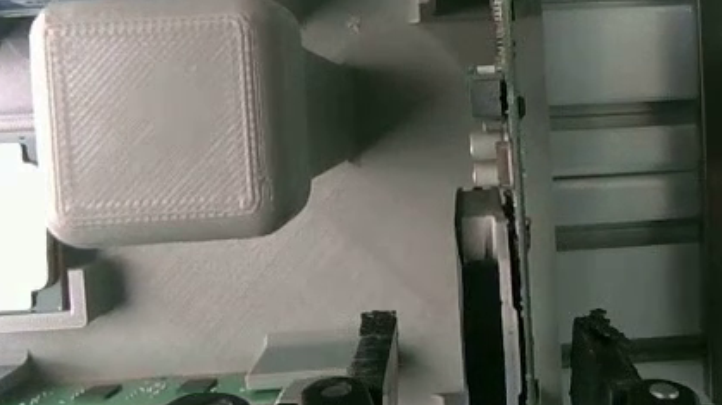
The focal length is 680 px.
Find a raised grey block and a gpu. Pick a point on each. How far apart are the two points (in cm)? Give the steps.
Raised grey block: pixel (168, 118), depth ≈ 7.6 cm
Gpu: pixel (502, 118), depth ≈ 14.5 cm
Difference in the image plane ≈ 4.2 cm
Depth difference = 14.5 - 7.6 = 6.9 cm
Total distance = √(difference in the image plane² + depth difference²) = √(4.2² + 6.9²) = 8.1 cm
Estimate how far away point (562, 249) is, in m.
0.225
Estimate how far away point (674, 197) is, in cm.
22.5
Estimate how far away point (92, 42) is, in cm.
7.5
